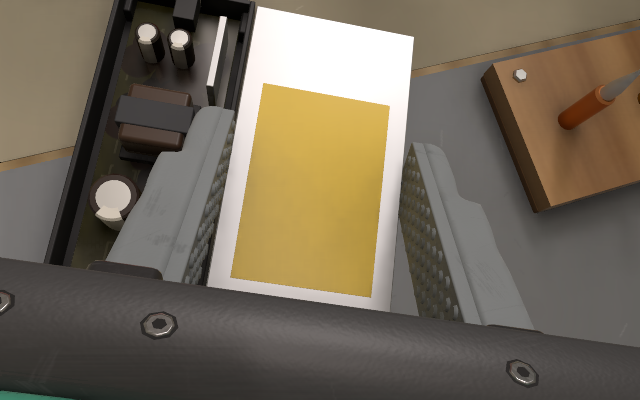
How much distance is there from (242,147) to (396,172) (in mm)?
47

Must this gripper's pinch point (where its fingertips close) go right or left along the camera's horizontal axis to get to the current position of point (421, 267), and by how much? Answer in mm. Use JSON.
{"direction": "right", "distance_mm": 25}

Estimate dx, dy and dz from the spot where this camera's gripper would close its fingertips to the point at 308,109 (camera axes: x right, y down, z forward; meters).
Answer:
(-0.003, -0.014, 0.001)

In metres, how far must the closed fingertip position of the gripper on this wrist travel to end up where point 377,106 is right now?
0.024

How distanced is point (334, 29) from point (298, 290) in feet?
0.276

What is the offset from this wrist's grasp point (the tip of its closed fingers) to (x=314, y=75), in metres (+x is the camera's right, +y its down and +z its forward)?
(-0.001, -0.025, 0.004)

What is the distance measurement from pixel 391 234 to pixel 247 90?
0.061m

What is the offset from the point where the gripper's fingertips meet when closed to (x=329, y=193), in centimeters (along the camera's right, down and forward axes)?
(0.3, 1.2, -0.5)

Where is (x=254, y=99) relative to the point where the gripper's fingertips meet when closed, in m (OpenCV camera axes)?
(-0.019, -0.017, -0.001)

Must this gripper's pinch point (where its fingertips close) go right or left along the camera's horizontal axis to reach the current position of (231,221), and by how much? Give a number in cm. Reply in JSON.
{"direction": "left", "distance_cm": 2.5}

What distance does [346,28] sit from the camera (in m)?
0.174

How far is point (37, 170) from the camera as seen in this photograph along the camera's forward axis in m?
0.221

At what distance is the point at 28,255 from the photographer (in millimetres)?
213

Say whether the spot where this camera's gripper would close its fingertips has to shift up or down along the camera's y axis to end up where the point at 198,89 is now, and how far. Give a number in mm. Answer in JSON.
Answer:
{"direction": "up", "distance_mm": 34}

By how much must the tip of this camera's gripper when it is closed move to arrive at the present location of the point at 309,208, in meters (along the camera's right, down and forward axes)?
(-0.003, 0.016, -0.007)

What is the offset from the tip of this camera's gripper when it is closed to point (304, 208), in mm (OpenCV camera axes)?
(-4, 16, -7)

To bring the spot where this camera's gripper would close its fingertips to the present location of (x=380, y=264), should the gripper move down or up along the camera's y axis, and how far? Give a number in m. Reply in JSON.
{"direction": "down", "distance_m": 0.033}

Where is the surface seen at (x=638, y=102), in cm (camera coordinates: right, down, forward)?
(15.0, -4.6, 25.3)

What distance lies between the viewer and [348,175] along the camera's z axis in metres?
0.161

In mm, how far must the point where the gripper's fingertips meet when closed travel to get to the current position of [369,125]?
18
